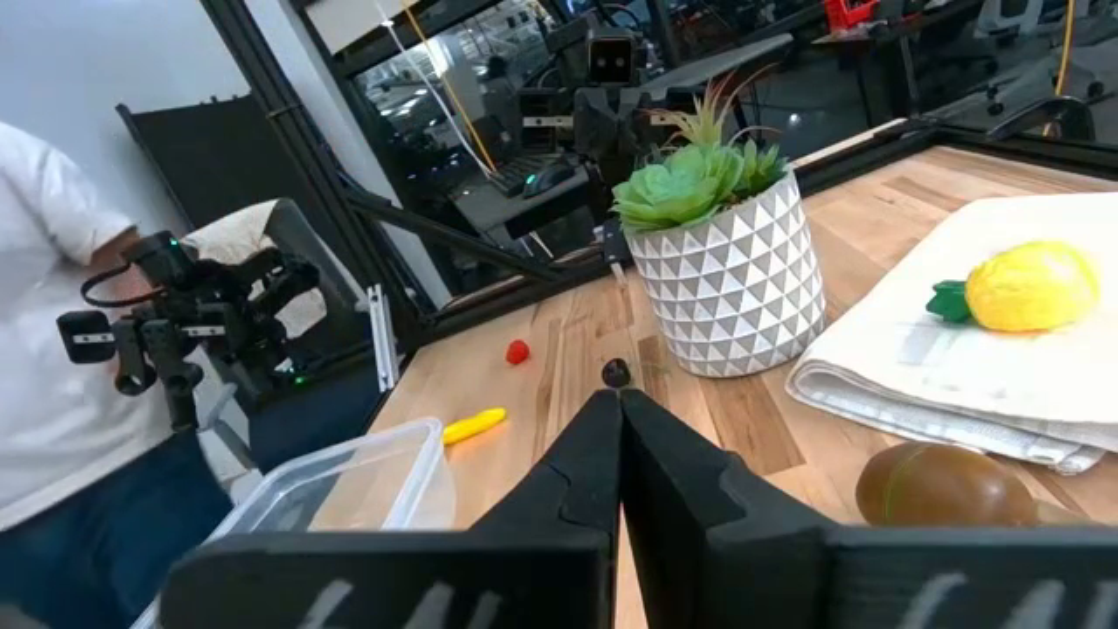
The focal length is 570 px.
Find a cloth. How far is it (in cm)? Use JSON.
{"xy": [972, 387], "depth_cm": 29.7}
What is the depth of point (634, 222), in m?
0.402
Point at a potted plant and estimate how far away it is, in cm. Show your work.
Position in the image: (708, 207)
Edges: (637, 266), (800, 202)
Span in the image = √((800 - 637)² + (266 - 202)²) = 175 px
Physical span ≈ 12.2 cm
Depth = focal length · physical span / span in the image = 570 · 12.2 / 175 = 39.7 cm
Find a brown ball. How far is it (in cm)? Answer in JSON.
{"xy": [930, 483], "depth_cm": 22.7}
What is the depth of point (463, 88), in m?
3.166
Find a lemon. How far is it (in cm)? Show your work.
Position in the image: (1031, 290)
Edges: (1000, 254), (1025, 330)
Span in the image = √((1025 - 1000)² + (330 - 254)²) = 80 px
Physical span ≈ 4.3 cm
Depth = focal length · physical span / span in the image = 570 · 4.3 / 80 = 30.6 cm
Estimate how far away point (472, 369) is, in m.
0.658
